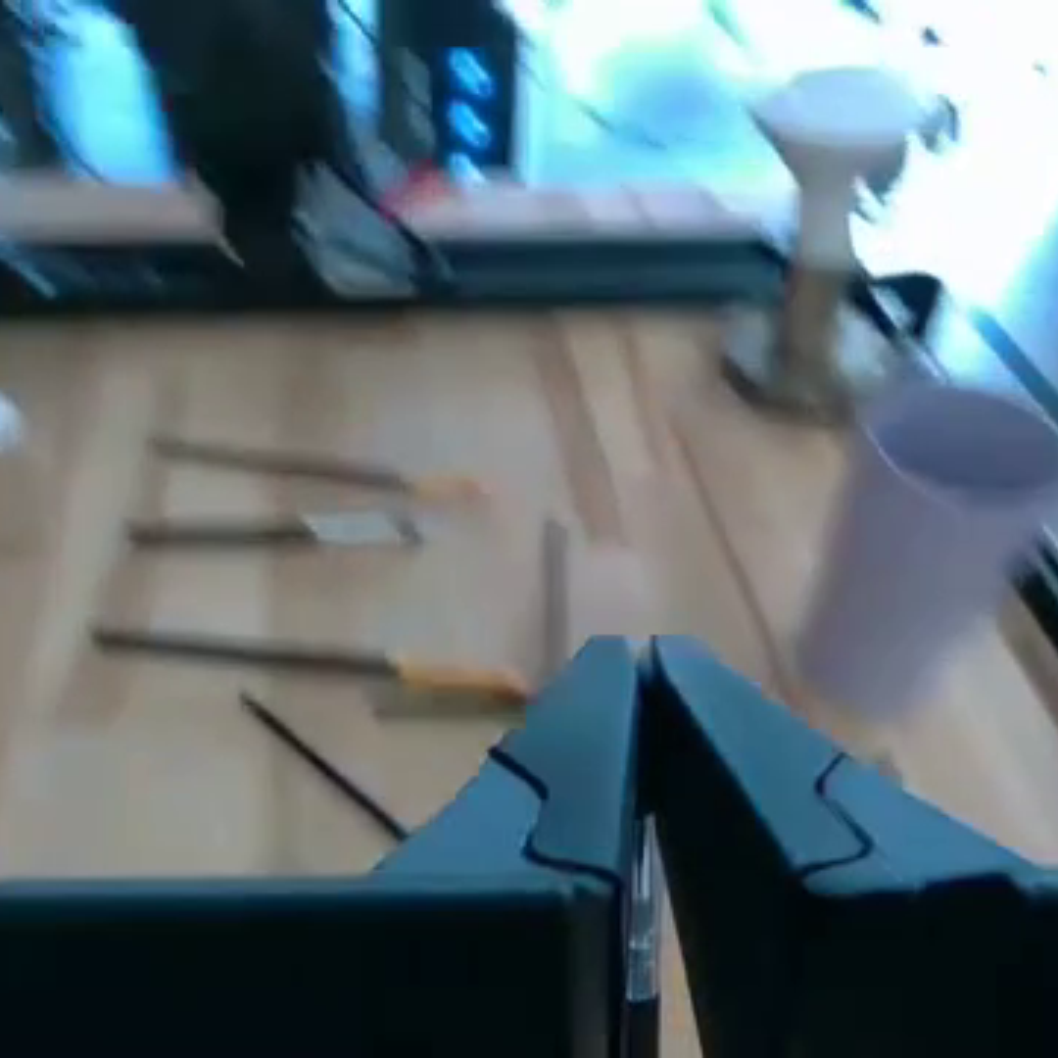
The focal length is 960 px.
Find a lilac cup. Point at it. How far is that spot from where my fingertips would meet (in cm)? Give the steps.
Where the fingertips would meet: pixel (660, 681), depth ~ 10.9 cm
Lilac cup: pixel (897, 612), depth ~ 36.0 cm
Ahead = object depth - fingertip depth = 36.0 - 10.9 = 25.1 cm
Right of the fingertips ~ 11.4 cm
Down from the fingertips ~ 1.7 cm
Distance = sqrt(ahead**2 + right**2 + down**2) = sqrt(25.1**2 + 11.4**2 + 1.7**2) = 27.6 cm
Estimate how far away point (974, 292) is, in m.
2.441
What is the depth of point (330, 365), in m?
0.552
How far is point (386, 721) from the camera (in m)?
0.385
